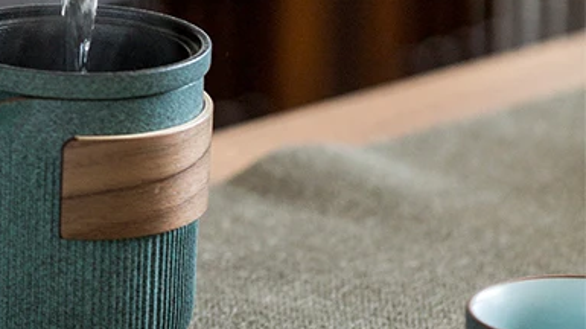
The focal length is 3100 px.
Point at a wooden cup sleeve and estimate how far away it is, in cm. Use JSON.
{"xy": [136, 182], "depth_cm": 95.2}
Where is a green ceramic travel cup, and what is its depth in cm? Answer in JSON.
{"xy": [69, 189], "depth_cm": 94.9}
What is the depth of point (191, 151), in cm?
96.7
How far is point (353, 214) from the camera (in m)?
1.14
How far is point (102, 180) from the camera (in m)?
0.95
